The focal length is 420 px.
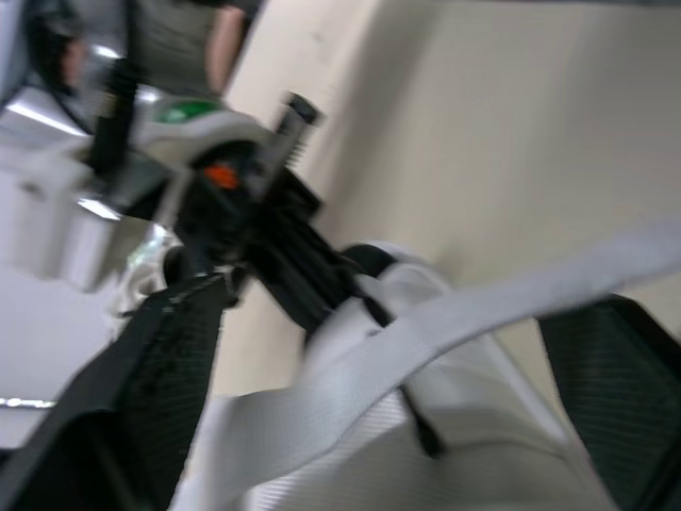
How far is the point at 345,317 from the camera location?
0.149 m

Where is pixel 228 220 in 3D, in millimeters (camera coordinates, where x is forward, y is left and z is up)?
(158, 43, 13)

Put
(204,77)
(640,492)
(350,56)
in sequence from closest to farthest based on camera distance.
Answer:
(640,492) < (204,77) < (350,56)

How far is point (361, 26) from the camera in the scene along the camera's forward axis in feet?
1.019

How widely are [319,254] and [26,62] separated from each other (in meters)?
0.160

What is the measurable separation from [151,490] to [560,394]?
0.256ft

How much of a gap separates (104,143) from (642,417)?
0.487ft

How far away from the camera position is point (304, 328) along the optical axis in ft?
0.548

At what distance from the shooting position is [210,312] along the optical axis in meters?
0.088

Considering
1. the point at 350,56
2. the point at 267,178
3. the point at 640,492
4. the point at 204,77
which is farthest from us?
the point at 350,56

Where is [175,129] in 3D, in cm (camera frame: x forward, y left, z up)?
(16.0, 6.4, 4.8)

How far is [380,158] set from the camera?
24.3 cm

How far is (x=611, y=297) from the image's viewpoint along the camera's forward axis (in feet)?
0.246

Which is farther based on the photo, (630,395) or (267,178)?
(267,178)

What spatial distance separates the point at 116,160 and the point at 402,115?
0.517ft

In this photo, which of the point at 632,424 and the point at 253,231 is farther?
the point at 253,231

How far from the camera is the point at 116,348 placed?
0.063 m

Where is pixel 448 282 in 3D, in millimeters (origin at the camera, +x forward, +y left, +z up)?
(172, -44, -11)

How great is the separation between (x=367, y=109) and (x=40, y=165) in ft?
0.638

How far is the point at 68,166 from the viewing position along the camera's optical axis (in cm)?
12.4

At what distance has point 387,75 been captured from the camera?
26.3 centimetres

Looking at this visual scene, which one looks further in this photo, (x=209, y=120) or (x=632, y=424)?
(x=209, y=120)
